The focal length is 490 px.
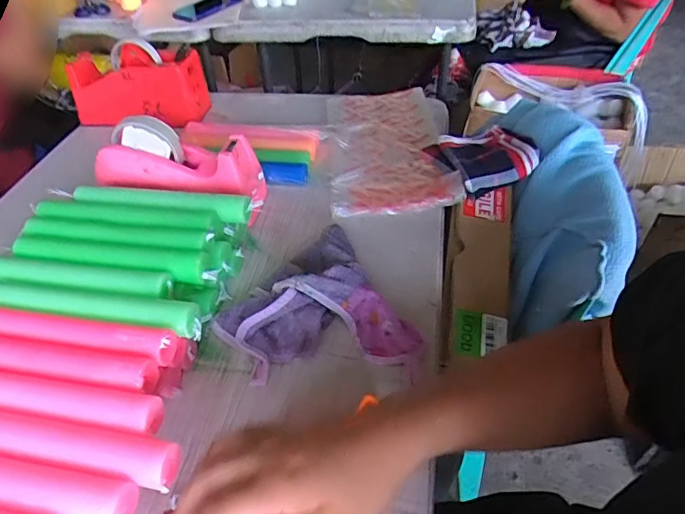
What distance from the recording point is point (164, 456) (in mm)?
312

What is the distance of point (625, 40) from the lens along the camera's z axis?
146.9 cm

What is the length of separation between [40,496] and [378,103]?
65.5 centimetres

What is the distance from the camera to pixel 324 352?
445mm

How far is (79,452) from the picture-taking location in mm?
312

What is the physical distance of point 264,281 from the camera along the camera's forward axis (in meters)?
0.502

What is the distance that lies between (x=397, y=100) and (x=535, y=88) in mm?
765

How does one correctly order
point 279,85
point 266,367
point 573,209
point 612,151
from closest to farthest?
1. point 266,367
2. point 573,209
3. point 612,151
4. point 279,85

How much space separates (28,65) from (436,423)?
1.098 meters

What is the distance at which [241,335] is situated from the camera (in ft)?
1.443

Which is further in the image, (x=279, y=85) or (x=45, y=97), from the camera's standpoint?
(x=279, y=85)

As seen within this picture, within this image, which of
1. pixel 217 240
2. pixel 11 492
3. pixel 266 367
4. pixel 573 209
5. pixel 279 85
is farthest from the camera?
pixel 279 85

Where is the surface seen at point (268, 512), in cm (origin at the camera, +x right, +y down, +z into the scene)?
(-4.1, 14.0, 26.7)

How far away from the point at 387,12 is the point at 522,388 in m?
0.919

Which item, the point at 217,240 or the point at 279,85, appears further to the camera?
the point at 279,85

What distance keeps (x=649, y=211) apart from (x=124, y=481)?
153.8 centimetres

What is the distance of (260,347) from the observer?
43.8cm

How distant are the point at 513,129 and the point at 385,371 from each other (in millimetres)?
376

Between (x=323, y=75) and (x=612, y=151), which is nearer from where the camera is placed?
(x=612, y=151)

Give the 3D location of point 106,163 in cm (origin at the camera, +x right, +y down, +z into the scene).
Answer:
(-26.7, -10.5, 55.0)

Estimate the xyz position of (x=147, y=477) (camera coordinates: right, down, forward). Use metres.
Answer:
(-0.123, 0.139, 0.304)

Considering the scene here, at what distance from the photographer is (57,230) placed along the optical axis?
18.77 inches

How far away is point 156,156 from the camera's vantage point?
0.548 metres
